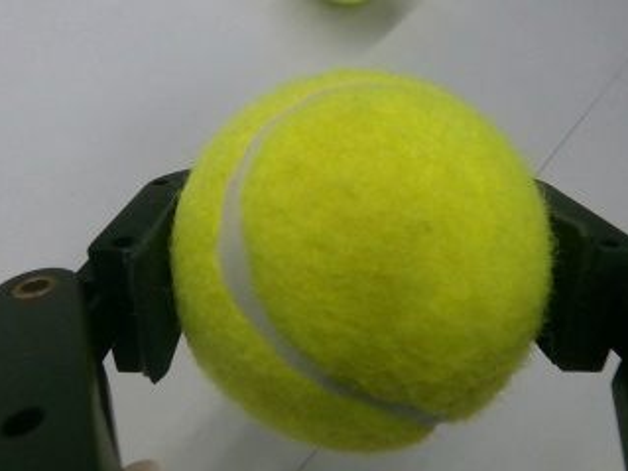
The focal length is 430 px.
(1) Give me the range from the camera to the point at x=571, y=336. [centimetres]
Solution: Around 8.4 centimeters.
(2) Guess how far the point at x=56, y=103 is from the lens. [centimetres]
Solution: Somewhere near 20.3 centimeters.
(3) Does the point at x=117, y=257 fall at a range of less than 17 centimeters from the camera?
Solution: Yes
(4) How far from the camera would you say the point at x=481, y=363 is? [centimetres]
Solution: Roughly 6.6 centimeters.
